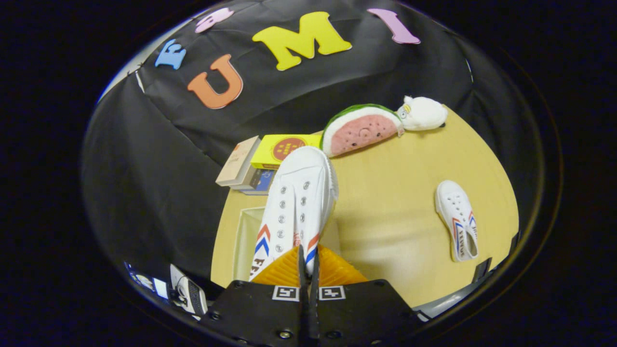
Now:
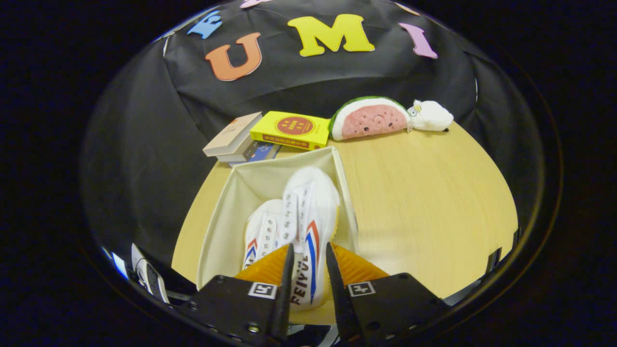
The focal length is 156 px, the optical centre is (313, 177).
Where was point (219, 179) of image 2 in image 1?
[236, 202]
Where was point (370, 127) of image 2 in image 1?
[358, 142]
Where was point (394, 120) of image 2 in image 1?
[382, 129]
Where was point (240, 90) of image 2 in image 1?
[234, 115]
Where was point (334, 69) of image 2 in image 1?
[316, 77]
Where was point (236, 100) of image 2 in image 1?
[234, 125]
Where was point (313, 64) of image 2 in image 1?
[294, 76]
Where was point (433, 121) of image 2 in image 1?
[423, 123]
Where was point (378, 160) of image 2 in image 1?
[368, 175]
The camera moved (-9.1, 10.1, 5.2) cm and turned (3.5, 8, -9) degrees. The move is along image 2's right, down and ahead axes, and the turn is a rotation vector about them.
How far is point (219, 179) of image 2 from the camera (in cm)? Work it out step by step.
Same point in image 1: (236, 202)
Lens distortion: too large to triangulate
Estimated depth ~ 54.1 cm
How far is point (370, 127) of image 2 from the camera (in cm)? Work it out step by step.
Same point in image 1: (358, 142)
Lens distortion: too large to triangulate
Estimated depth ~ 46.5 cm
